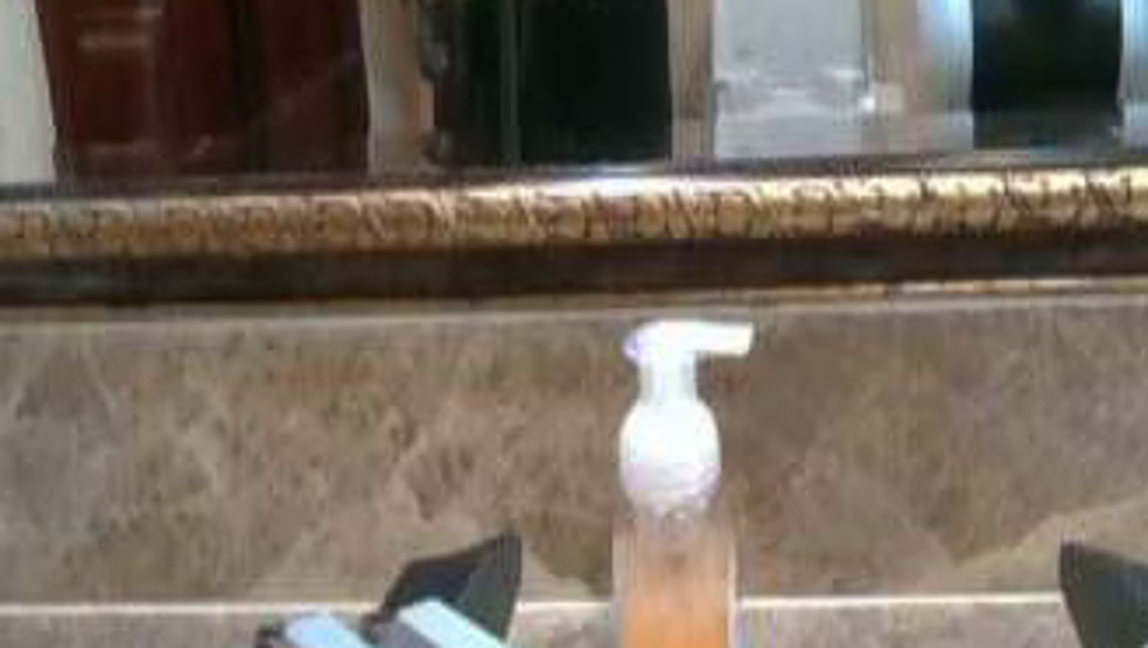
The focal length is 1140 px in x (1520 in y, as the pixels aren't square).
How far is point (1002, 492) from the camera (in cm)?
54.1
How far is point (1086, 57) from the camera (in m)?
1.067
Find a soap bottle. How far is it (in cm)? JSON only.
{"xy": [670, 541], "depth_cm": 43.9}
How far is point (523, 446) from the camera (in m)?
0.556
